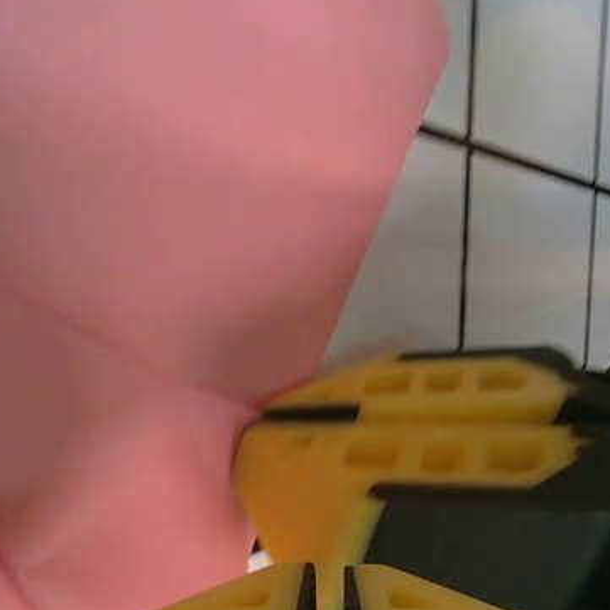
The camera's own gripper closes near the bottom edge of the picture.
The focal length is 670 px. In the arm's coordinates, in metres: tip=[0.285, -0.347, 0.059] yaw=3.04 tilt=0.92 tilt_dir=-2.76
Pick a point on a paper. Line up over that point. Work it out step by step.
Paper: at (124, 193)
Going straight down, the gripper lands at: (137, 520)
Offset right in the picture ≈ -0.002 m
Offset up in the picture ≈ 0.059 m
Picture right, in the arm's axes = (cos(yaw), sin(yaw)) = (cos(3.04), sin(3.04)) = (-0.995, 0.101)
Picture up, in the arm's axes = (-sin(yaw), cos(yaw)) = (-0.101, -0.995)
Move = offset right × picture right + offset up × picture up = -0.002 × (-0.995, 0.101) + 0.059 × (-0.101, -0.995) = (-0.004, -0.059) m
Goal = tip + move = (0.285, -0.347) + (-0.004, -0.059) = (0.281, -0.406) m
Distance to move = √((-0.004)² + (-0.059)²) = 0.059 m
Already lined up (within 0.02 m)? 0.059 ≥ 0.02, so no
